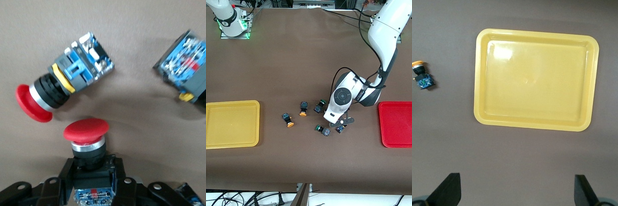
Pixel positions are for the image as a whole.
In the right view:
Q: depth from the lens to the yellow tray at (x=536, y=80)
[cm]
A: 56.3 cm, roughly.
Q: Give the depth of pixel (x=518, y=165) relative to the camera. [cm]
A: Somewhere near 59.3 cm.
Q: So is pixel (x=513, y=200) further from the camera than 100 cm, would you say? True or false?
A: false
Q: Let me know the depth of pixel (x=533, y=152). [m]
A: Its depth is about 0.584 m.
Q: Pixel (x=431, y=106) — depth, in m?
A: Roughly 0.605 m from the viewpoint.
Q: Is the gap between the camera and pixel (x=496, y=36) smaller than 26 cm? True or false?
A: false
